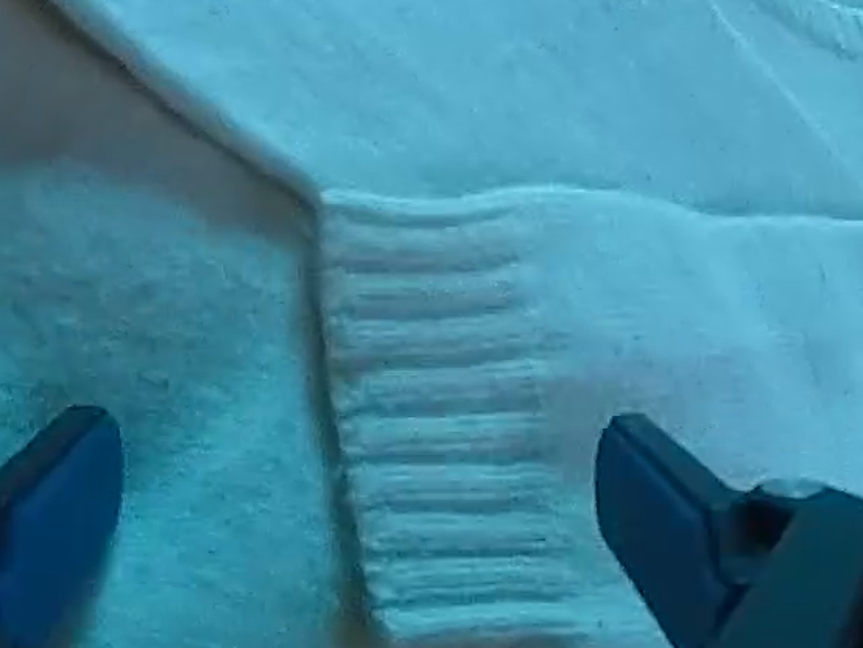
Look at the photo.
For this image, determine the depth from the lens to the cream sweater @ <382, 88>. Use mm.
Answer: Depth: 205 mm.
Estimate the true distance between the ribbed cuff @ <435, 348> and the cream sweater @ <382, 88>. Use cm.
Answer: They're about 4.8 cm apart.
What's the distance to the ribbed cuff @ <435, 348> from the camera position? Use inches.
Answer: The depth is 7.2 in.
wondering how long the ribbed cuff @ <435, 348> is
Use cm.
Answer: My estimate is 7.2 cm.
